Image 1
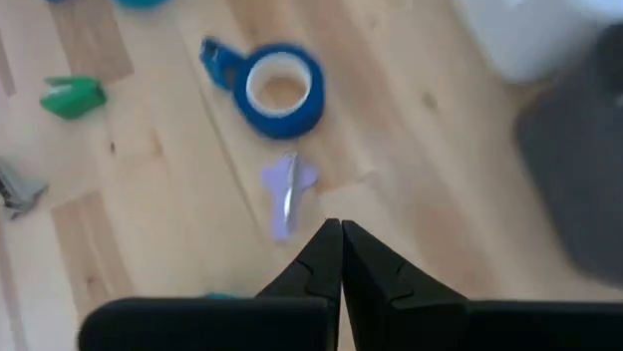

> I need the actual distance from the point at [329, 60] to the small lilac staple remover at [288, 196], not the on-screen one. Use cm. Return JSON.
{"value_cm": 10.6}
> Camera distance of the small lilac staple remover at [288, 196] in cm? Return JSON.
{"value_cm": 22.3}
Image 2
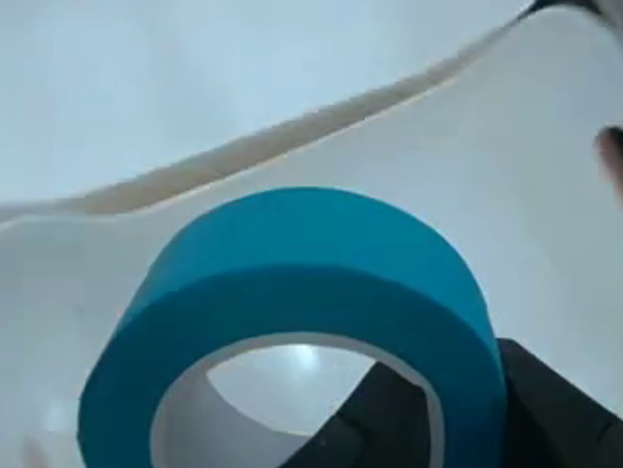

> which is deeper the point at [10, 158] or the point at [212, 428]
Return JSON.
{"value": "point at [10, 158]"}
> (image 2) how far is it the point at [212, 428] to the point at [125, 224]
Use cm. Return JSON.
{"value_cm": 9.0}
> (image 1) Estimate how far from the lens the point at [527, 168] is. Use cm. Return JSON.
{"value_cm": 21.8}
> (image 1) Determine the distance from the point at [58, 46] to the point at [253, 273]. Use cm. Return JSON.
{"value_cm": 23.7}
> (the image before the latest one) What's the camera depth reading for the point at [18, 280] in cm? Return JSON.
{"value_cm": 22.0}
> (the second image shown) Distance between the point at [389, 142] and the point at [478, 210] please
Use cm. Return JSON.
{"value_cm": 5.4}
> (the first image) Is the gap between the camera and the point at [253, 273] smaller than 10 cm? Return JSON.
{"value": false}
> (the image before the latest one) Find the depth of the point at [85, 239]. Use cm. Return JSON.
{"value_cm": 22.4}
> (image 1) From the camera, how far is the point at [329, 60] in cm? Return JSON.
{"value_cm": 24.3}
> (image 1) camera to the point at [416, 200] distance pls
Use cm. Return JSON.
{"value_cm": 21.8}
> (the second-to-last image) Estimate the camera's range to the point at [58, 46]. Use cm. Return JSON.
{"value_cm": 25.7}
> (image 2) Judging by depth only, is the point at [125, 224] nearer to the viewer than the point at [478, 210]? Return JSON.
{"value": true}
